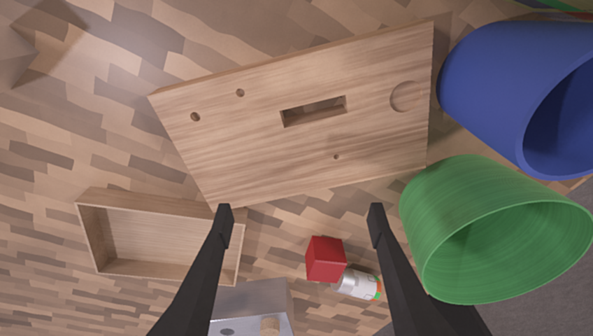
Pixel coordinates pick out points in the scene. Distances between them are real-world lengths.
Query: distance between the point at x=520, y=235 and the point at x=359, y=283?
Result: 18.4 cm
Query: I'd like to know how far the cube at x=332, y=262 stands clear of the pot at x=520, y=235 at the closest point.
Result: 6.9 cm
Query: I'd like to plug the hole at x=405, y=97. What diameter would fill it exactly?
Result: 2.6 cm
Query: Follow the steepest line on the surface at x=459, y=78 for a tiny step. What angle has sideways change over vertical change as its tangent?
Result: 2 deg
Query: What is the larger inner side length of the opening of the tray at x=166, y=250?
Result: 15.8 cm
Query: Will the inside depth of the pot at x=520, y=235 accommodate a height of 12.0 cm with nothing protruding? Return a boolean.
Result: false
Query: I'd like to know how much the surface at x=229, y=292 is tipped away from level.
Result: 90 deg
